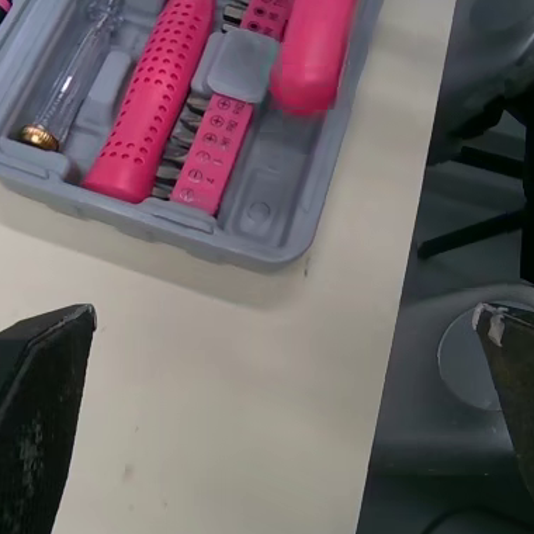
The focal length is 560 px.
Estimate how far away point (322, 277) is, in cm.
20.1
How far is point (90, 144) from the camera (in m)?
0.20
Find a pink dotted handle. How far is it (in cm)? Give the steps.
Position in the image: (155, 86)
Edge pixels: (132, 77), (184, 101)
Apparent size = √((184 - 132)² + (101 - 77)²) = 57 px
Actual size ≈ 2.1 cm
Depth = focal length · actual size / apparent size = 560 · 2.1 / 57 = 20.6 cm
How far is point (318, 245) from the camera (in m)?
0.20
